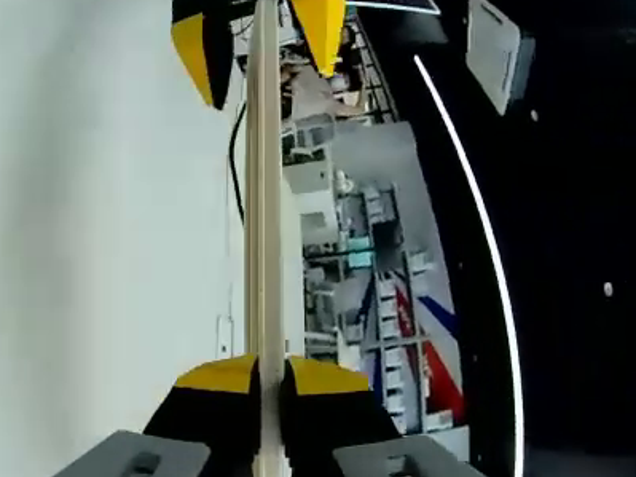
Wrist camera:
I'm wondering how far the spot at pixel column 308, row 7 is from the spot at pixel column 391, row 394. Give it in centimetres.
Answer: Around 500.7 cm.
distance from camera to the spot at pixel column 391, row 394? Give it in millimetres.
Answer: Approximately 4396 mm.
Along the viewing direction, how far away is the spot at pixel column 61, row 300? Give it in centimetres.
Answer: 14.4 cm, roughly.
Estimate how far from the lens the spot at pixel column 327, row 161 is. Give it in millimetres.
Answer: About 3433 mm.
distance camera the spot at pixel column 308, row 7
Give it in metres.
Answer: Depth: 0.105 m.
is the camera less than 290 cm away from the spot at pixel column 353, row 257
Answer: No
